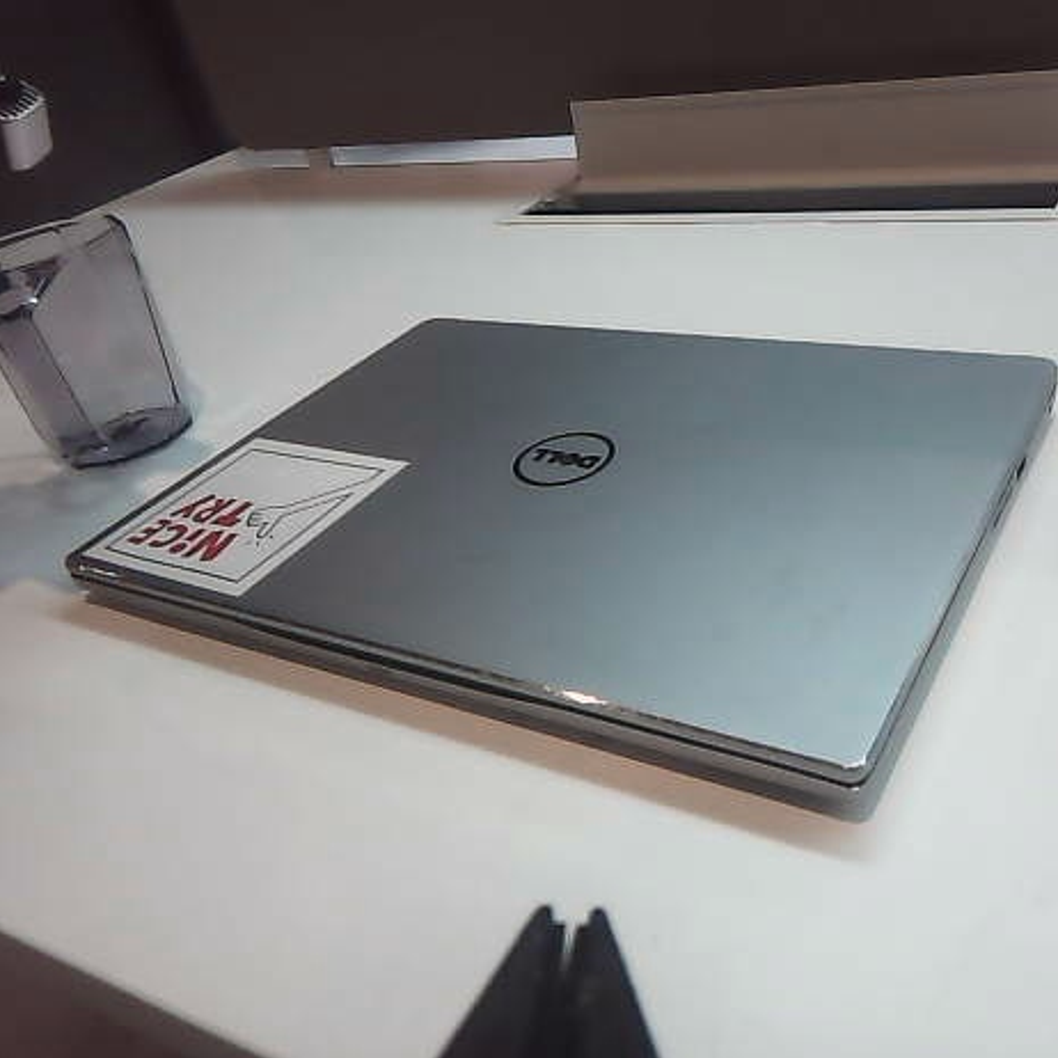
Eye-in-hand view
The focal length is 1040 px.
1. How much is the width of the cup?
[1] 0.076 meters [2] 0.038 meters
1
2. Depth to the laptop, please.
[1] 0.354 meters [2] 0.546 meters
1
3. Kindly provide the distance between the laptop at (658, 527) and the cup at (74, 344).
[1] 0.195 meters [2] 0.872 meters [3] 0.321 meters [4] 0.529 meters
3
